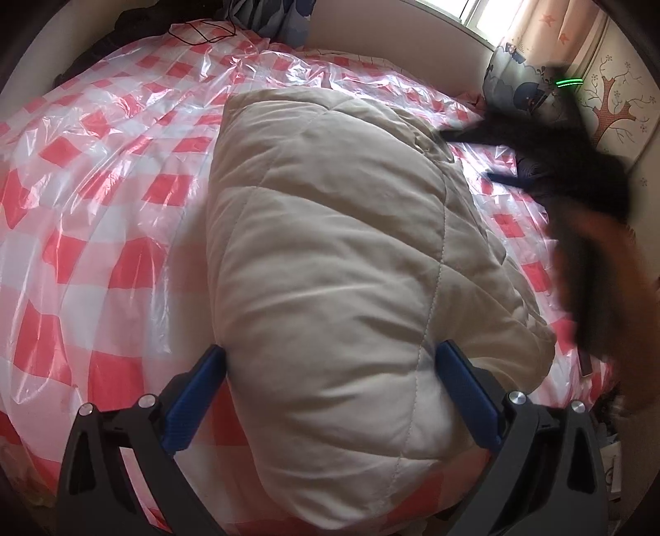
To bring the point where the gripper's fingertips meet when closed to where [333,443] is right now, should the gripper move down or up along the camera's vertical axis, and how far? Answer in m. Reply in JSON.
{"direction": "down", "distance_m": 0.025}

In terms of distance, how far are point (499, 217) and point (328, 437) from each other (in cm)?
49.9

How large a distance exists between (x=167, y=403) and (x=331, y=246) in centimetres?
8.7

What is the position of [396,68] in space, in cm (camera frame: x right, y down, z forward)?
(28.2, -87.7, 78.2)

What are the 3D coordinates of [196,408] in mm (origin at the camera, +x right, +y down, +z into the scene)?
(-50, 50, 77)

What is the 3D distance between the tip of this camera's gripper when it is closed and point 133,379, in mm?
147

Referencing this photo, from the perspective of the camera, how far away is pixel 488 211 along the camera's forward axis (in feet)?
1.360

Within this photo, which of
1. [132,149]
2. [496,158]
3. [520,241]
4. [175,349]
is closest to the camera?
[175,349]

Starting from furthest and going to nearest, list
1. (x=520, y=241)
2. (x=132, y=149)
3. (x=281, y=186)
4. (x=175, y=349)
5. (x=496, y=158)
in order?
(x=496, y=158)
(x=520, y=241)
(x=132, y=149)
(x=175, y=349)
(x=281, y=186)

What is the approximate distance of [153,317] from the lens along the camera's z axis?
0.519ft

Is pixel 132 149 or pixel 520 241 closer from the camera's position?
pixel 132 149

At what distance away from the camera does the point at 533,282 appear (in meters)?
0.341

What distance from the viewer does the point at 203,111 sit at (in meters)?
0.340

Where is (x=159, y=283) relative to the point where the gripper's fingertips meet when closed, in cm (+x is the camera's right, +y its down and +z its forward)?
(-13.3, -2.9, 3.7)

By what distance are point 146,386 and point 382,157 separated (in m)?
0.212

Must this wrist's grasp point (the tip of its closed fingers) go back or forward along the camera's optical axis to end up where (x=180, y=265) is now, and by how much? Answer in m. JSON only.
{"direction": "forward", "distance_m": 0.048}

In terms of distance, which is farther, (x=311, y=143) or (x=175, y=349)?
(x=175, y=349)

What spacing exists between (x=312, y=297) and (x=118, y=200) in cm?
24.9

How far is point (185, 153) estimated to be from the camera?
0.249m

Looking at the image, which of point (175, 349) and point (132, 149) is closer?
point (175, 349)

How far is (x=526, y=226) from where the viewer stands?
413 mm

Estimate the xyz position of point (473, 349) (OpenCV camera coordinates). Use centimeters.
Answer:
(7.8, 4.0, 11.7)

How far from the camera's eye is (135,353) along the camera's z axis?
142 mm

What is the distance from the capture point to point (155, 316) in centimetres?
15.9

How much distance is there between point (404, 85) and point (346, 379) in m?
0.933

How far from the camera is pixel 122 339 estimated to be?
0.143 metres

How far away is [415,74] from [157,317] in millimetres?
1311
